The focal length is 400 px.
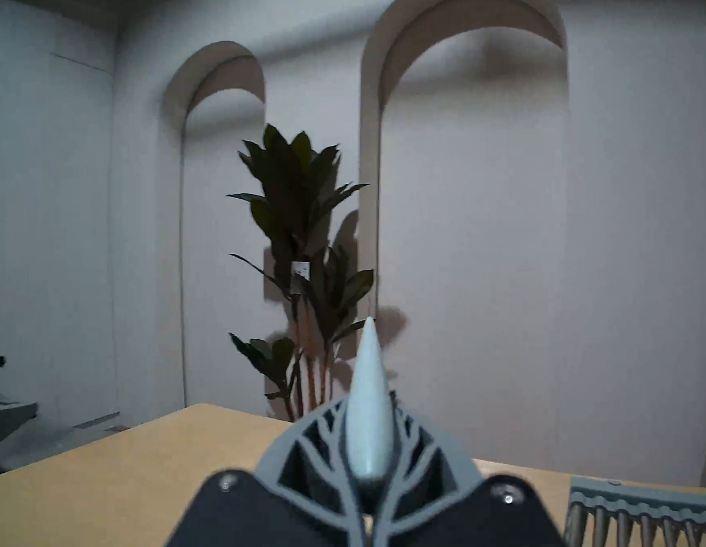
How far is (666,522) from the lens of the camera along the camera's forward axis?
0.743ft

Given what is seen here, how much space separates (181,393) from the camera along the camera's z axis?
94.68 inches

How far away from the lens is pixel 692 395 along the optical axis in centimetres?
109.2

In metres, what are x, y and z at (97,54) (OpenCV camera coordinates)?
(-1.591, -1.377, 2.258)

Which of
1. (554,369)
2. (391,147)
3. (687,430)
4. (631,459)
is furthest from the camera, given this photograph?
(391,147)

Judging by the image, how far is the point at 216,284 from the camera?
2242 mm

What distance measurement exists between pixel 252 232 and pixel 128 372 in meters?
1.240

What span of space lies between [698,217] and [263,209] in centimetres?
148.3

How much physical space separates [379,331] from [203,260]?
1162 millimetres

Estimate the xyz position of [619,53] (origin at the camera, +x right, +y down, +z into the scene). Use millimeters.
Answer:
(899, -760, 1198)

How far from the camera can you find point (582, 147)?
1.263 meters

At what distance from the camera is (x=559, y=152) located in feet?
4.747

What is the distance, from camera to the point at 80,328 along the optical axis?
2.232 metres

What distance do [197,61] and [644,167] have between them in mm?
2238

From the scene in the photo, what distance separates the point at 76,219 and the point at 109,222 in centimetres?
22.4

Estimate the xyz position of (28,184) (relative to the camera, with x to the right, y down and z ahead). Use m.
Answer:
(-1.744, -0.492, 1.938)

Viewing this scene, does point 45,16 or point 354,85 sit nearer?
point 354,85

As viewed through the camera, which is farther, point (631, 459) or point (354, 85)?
point (354, 85)

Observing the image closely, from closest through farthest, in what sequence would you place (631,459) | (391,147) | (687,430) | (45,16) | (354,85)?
(687,430) < (631,459) < (354,85) < (391,147) < (45,16)

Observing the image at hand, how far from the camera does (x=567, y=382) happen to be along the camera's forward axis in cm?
128.4

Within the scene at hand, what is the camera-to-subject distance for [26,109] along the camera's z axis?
189.0 cm

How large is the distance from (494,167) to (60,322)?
241.2cm

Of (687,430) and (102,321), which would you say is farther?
(102,321)
